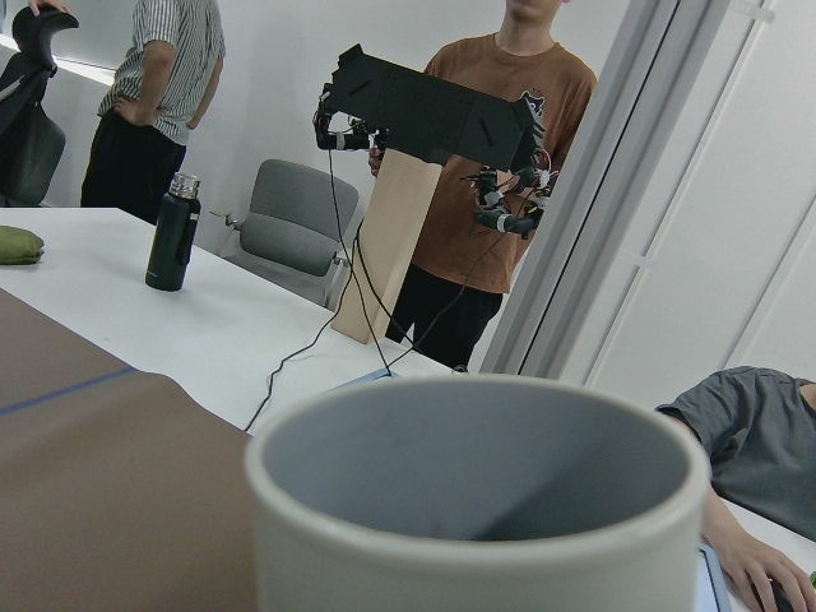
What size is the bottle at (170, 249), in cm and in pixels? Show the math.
True size: about 22.8 cm
Opposite edges: (162, 290), (187, 175)
Size in the image = sqrt((187 - 162)^2 + (290 - 175)^2) = 118 px
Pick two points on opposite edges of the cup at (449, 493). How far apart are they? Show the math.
True size: about 8.0 cm
Opposite edges: (254, 493), (705, 493)
Size in the image = 705 - 254 = 451 px
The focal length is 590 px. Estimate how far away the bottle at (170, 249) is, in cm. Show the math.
Depth = focal length * true size / size in the image = 590 * 22.8 / 118 = 114.0 cm
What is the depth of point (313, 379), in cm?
101.7
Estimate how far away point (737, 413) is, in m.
1.163
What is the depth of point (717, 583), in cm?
78.0
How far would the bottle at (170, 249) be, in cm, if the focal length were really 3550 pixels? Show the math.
Depth = focal length * true size / size in the image = 3550 * 22.8 / 118 = 685.9 cm
